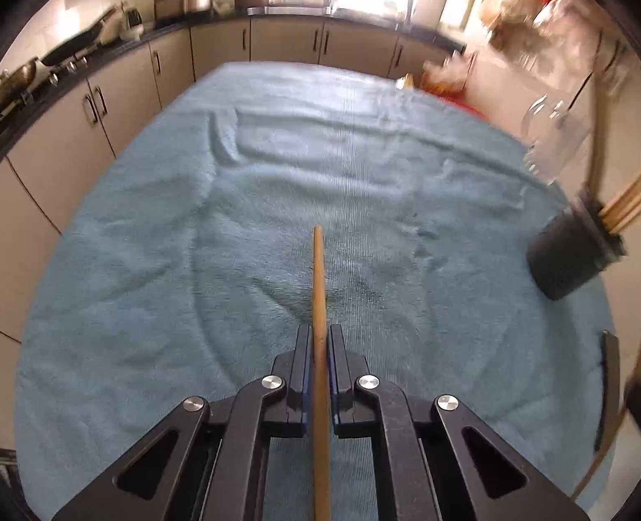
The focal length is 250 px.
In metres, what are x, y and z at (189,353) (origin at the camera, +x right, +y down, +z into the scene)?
(-0.072, 0.051, 0.120)

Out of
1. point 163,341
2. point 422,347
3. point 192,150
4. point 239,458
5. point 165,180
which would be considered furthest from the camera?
point 192,150

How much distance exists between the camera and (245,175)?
0.631 feet

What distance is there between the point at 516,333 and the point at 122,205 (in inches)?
13.38

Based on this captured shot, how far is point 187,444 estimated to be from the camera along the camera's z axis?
4.6cm

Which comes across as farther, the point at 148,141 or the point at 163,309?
the point at 148,141

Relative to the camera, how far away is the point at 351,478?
0.096 meters

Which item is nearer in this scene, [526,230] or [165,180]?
[165,180]

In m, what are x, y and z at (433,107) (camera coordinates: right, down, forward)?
(0.192, -0.262, 0.346)

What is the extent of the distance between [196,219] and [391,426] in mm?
169

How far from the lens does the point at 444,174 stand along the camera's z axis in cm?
23.7

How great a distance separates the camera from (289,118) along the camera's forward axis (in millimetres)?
249

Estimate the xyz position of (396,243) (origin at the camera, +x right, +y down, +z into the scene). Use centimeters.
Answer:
(5.5, -1.2, 17.8)

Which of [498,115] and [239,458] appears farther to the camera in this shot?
[498,115]

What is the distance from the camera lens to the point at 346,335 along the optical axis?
0.139 metres

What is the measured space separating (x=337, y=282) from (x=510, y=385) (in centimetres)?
15.3

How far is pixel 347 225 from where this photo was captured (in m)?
0.180

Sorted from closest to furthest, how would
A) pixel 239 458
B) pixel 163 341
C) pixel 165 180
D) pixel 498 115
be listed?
1. pixel 239 458
2. pixel 163 341
3. pixel 165 180
4. pixel 498 115

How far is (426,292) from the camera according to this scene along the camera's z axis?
0.161 meters

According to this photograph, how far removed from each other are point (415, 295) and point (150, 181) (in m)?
0.230

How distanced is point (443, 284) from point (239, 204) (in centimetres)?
15.8

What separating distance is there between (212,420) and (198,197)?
0.161 meters

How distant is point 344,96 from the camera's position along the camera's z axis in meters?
0.304
